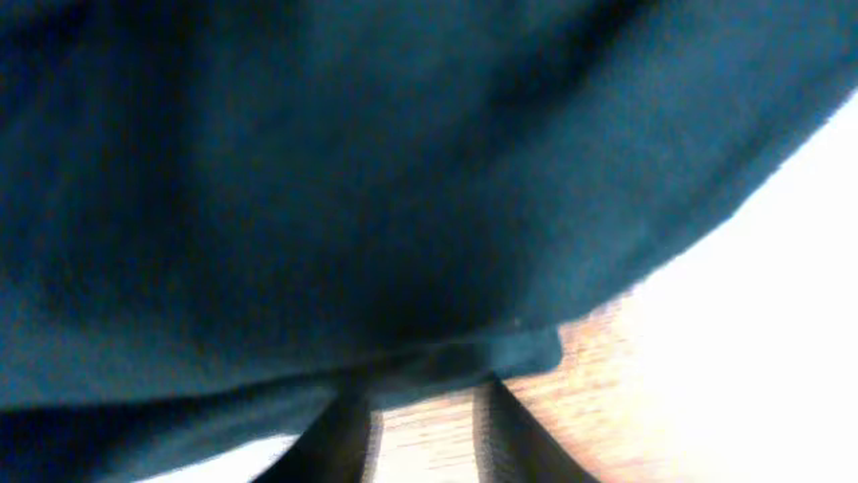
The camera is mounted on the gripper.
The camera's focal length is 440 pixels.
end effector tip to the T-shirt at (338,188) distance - 0.05 m.
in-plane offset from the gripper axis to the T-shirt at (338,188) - Left by 0.02 m, up by 0.05 m.
